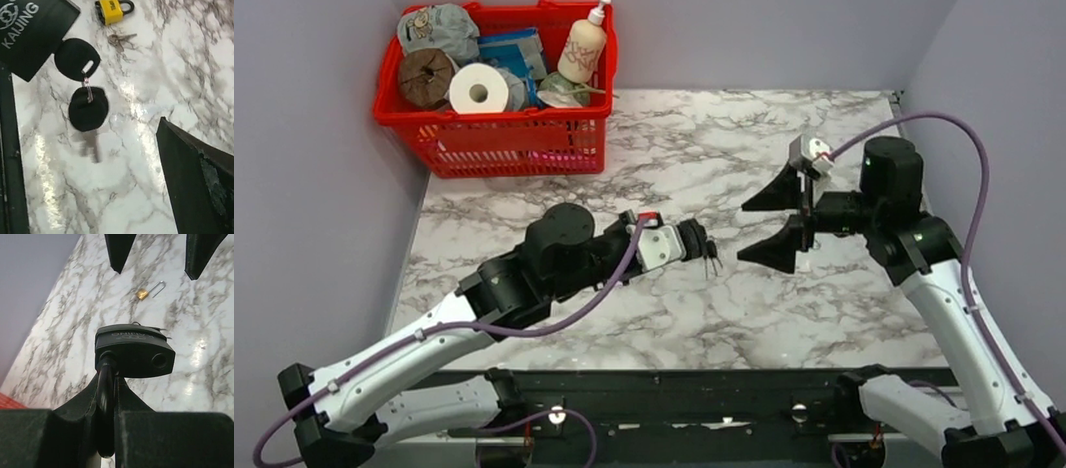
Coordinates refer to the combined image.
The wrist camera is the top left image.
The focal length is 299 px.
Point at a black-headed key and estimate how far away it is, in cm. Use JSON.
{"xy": [76, 57], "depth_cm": 19.0}
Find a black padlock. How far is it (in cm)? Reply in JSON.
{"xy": [29, 22], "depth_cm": 17.3}
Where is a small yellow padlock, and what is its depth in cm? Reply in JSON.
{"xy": [114, 9], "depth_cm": 53.7}
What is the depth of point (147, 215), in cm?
39.3
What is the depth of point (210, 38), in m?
0.50
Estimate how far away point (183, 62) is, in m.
0.49
